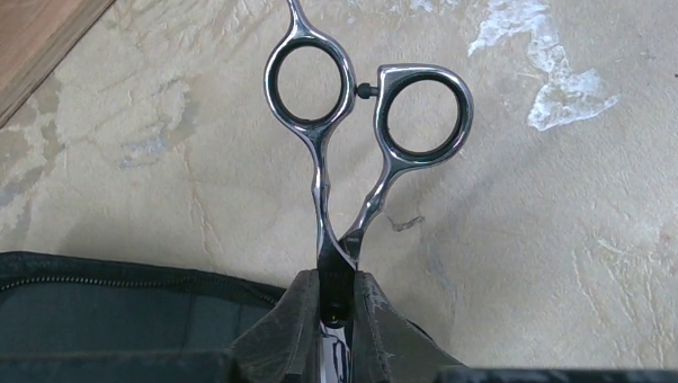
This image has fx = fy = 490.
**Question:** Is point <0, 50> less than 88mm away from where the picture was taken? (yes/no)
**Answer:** No.

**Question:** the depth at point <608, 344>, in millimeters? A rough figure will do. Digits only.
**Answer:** 177

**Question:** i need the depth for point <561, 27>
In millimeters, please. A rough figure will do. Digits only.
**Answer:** 186

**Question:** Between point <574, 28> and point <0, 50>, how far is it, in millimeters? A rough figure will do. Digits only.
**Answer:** 236

